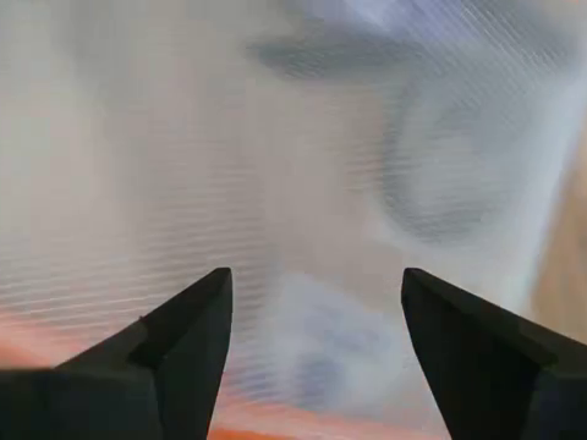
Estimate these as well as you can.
Question: is the pouch at pixel (259, 159) left of the jaws
Answer: yes

Question: Please tell me the depth of the pouch at pixel (259, 159) as seen from the camera.
Answer: 167 mm

Question: Before grasping, in my camera's picture, do I need to go up or down to point straight at the pouch at pixel (259, 159)?
Answer: up

